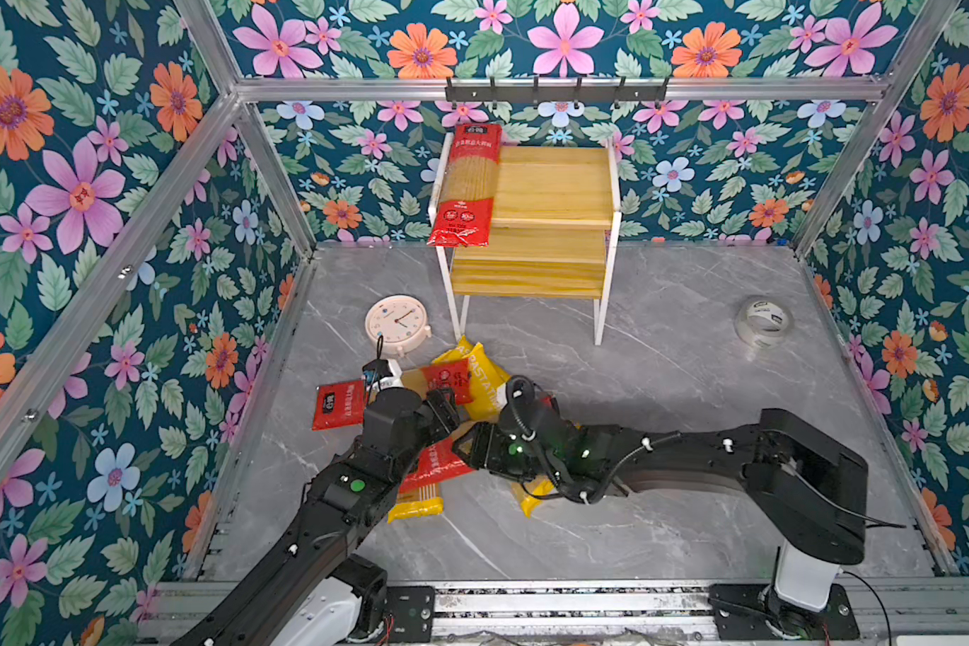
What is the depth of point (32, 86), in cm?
59.2
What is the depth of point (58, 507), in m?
0.632
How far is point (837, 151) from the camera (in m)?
1.069
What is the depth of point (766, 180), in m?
1.135
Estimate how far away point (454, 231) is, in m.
0.757
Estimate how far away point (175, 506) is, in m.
0.834
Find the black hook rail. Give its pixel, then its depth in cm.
(493, 93), 93.6 cm
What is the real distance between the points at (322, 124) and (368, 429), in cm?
67.6
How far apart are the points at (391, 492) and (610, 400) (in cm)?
48.2
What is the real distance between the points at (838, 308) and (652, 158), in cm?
53.2
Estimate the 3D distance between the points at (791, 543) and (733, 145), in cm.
80.7
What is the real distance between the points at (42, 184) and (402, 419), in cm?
50.4
